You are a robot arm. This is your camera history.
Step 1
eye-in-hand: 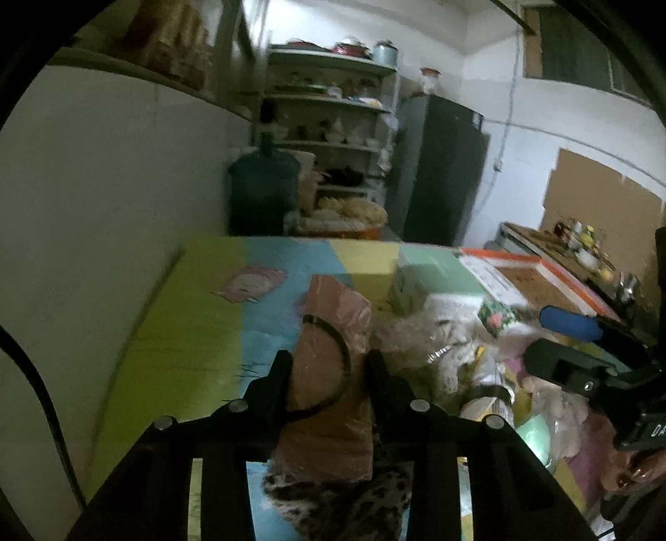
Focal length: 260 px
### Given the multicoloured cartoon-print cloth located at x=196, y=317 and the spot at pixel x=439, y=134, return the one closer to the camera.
The multicoloured cartoon-print cloth located at x=196, y=317

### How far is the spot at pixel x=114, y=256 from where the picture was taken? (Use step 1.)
184 mm

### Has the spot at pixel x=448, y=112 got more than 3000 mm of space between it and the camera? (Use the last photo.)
No

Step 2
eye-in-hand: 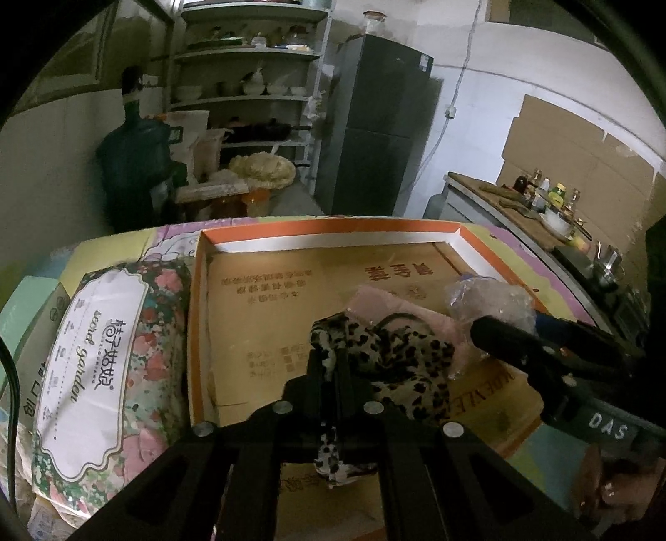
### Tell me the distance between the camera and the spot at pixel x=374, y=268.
242 mm

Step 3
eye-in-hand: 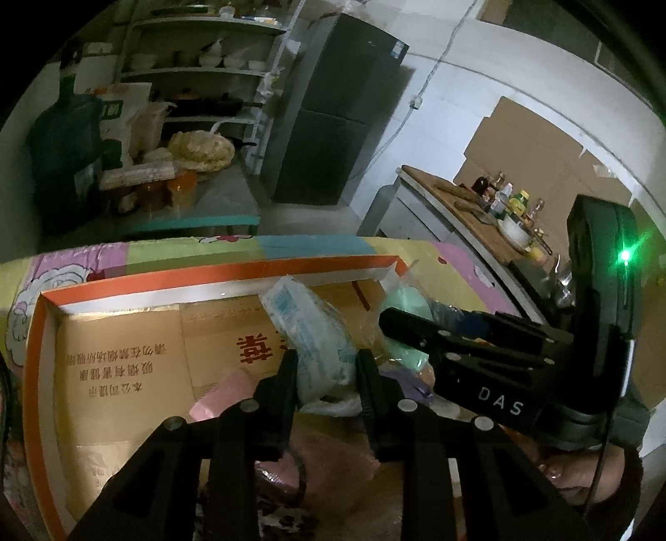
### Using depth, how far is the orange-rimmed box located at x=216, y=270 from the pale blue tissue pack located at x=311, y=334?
84 mm

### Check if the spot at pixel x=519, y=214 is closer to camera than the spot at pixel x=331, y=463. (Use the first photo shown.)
No

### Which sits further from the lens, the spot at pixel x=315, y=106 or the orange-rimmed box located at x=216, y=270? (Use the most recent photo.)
The spot at pixel x=315, y=106

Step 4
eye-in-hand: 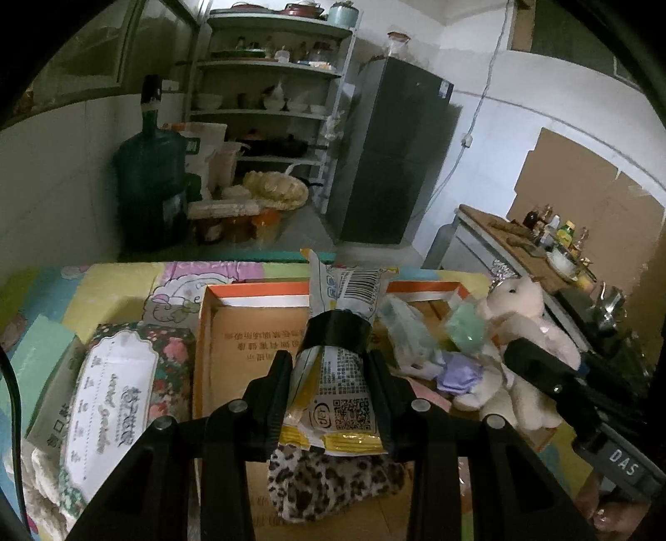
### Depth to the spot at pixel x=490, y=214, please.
1041 mm

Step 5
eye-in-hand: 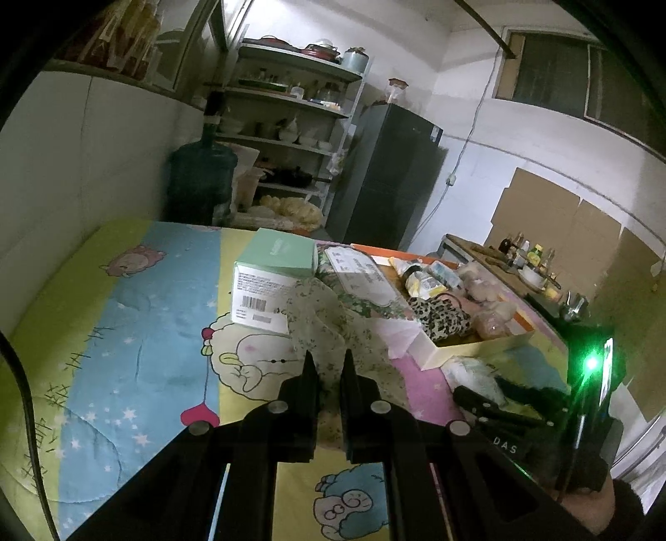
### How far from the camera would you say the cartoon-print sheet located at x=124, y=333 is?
172 mm

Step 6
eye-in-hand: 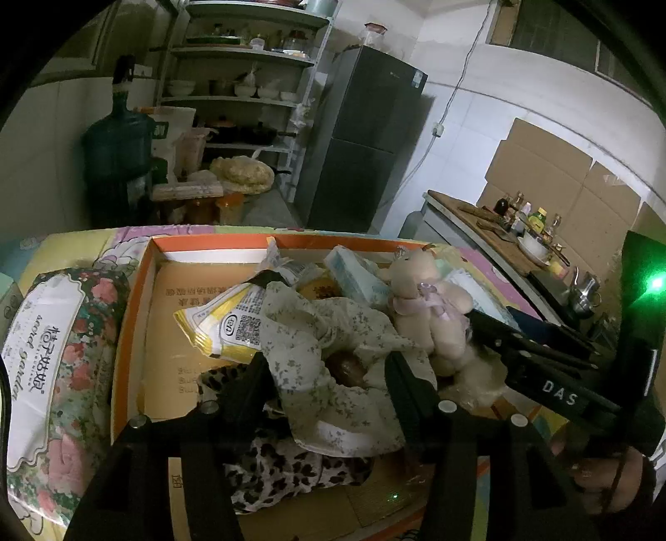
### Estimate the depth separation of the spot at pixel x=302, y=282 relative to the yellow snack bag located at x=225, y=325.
45 mm

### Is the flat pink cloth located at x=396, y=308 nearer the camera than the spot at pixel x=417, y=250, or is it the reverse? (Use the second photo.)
The flat pink cloth located at x=396, y=308

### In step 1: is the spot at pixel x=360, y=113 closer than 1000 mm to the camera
No

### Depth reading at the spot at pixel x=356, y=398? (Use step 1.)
101 mm

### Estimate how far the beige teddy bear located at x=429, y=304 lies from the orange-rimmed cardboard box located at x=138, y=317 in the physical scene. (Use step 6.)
197 mm

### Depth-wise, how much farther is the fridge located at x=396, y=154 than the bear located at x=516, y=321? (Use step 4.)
1502 mm

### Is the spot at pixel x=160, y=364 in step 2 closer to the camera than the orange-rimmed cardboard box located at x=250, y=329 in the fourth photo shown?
Yes

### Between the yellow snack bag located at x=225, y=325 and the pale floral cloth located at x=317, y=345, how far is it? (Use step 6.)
62 mm

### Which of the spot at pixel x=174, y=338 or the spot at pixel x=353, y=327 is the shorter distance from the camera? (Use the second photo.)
The spot at pixel x=174, y=338

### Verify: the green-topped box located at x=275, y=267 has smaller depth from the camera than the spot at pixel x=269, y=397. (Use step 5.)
No

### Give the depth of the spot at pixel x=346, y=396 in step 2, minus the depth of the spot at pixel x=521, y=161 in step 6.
-917 mm

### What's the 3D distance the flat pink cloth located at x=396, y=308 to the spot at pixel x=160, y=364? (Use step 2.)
147 mm

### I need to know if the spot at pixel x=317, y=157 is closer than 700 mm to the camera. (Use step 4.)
No

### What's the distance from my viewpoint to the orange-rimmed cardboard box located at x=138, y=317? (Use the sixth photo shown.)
132 mm

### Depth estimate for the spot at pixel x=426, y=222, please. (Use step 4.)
2099 mm

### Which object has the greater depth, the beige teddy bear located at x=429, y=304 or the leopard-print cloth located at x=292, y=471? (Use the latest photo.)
The beige teddy bear

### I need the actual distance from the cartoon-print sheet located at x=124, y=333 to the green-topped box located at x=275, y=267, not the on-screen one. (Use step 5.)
155 mm

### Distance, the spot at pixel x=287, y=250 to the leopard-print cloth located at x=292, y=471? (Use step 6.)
186 mm

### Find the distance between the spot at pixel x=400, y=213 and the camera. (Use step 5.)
2173 mm

